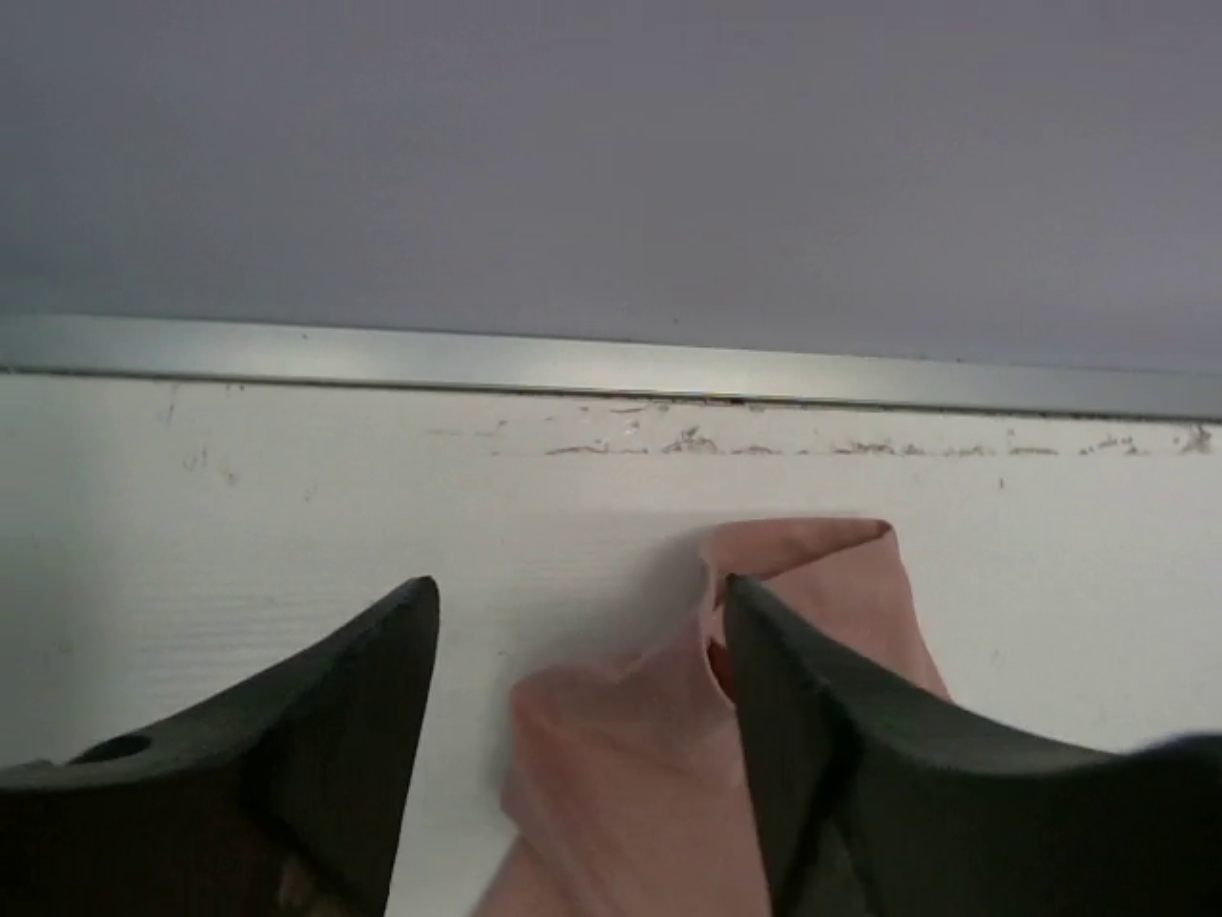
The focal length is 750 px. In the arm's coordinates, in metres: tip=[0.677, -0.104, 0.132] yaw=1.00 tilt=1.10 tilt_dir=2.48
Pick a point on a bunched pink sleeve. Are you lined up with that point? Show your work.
Bunched pink sleeve: pixel (631, 765)
Where the gripper would land if it went straight down: (536, 616)
Error right in the picture ≈ 0.032 m
Error up in the picture ≈ -0.047 m
Picture right, in the arm's axes = (cos(yaw), sin(yaw)) = (cos(1.00), sin(1.00)) = (0.540, 0.841)
Picture up, in the arm's axes = (-sin(yaw), cos(yaw)) = (-0.841, 0.540)
Move = error right · picture right + error up · picture up = 0.032 · (0.540, 0.841) + (-0.047) · (-0.841, 0.540) = (0.057, 0.002) m
Target = tip + move = (0.677, -0.104) + (0.057, 0.002) = (0.734, -0.102) m
Distance to move = √(0.057² + 0.002²) = 0.057 m
Lined up (within 0.02 m)? 0.057 ≥ 0.02, so no
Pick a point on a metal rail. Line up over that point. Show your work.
Metal rail: pixel (575, 362)
Where the gripper would land if it went straight down: (536, 616)
Error right in the picture ≈ 0.011 m
Error up in the picture ≈ 0.092 m
Picture right, in the arm's axes = (cos(yaw), sin(yaw)) = (cos(1.00), sin(1.00)) = (0.540, 0.841)
Picture up, in the arm's axes = (-sin(yaw), cos(yaw)) = (-0.841, 0.540)
Move = error right · picture right + error up · picture up = 0.011 · (0.540, 0.841) + 0.092 · (-0.841, 0.540) = (-0.071, 0.059) m
Target = tip + move = (0.677, -0.104) + (-0.071, 0.059) = (0.606, -0.045) m
Distance to move = √((-0.071)² + 0.059²) = 0.092 m
Lined up already (within 0.02 m)? 0.092 ≥ 0.02, so no
